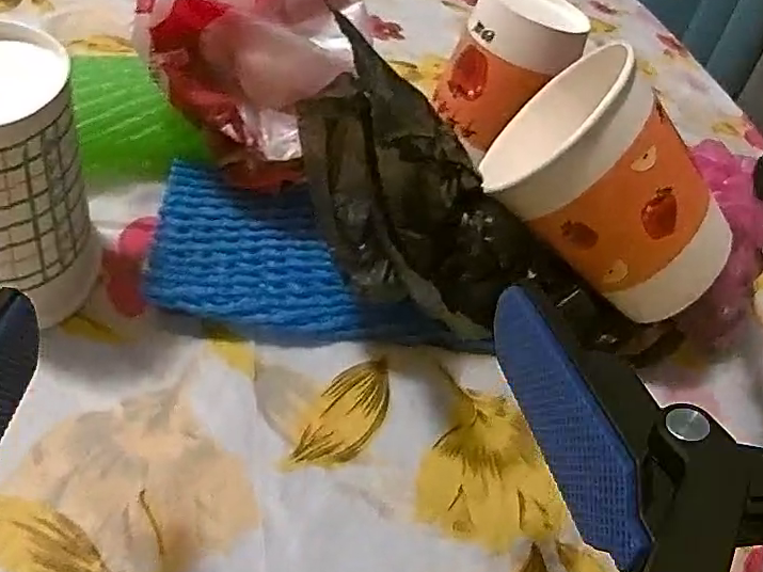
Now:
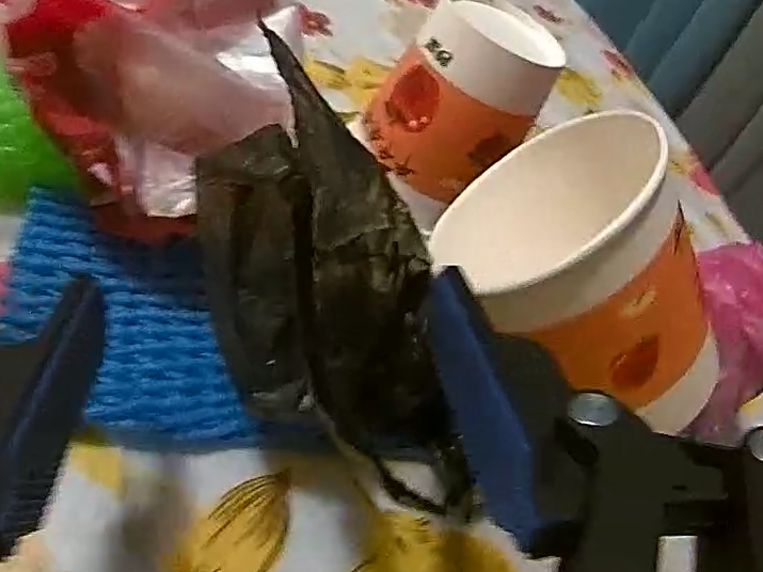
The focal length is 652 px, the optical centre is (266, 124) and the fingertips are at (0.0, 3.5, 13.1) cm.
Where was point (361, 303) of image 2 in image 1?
[421, 197]
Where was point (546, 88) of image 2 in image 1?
[574, 51]
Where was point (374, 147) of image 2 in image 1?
[440, 113]
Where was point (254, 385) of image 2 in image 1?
[352, 269]
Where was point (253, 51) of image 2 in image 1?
[332, 35]
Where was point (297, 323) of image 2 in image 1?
[377, 214]
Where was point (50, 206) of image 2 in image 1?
[187, 171]
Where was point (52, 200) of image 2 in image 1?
[188, 167]
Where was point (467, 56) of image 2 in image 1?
[506, 31]
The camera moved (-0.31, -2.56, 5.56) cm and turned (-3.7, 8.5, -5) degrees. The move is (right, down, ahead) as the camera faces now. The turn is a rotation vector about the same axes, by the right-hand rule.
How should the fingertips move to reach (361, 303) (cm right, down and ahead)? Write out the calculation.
In image 1: (421, 197)
Lens distortion: small
With the camera's turn undone = (421, 197) rotated by (3.7, -8.5, 5) degrees = (316, 162)
Shift in y = 162 - 303 = -141 px
Pixels from centre = 162 - 124 = 38 px
Depth = (focal length · move down - pixels from centre · move ahead) / shift = (652 · (-2.56) - 38 · 5.56) / (-141) = (-1669.12 - 211.28) / (-141) = -1880.4 / (-141) = 13.3 cm
Right of the camera ≈ 2.0 cm
Down from the camera ≈ 3.8 cm
Offset = (right, down, depth) - fingertips = (2.0, 3.8, 13.3) - (0.0, 3.5, 13.1) = (2.0, 0.3, 0.2) cm
If I closed now, would that point be between the fingertips? maybe
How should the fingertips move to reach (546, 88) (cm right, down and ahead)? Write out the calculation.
In image 1: (574, 51)
Lens distortion: too large to triangulate
Depth by eye ≈ 22.1 cm
Right of the camera ≈ 10.2 cm
Down from the camera ≈ -1.3 cm
Offset = (right, down, depth) - fingertips = (10.2, -1.3, 22.1) - (0.0, 3.5, 13.1) = (10.2, -4.8, 9.0) cm
If I closed now, would that point be between the fingertips? no
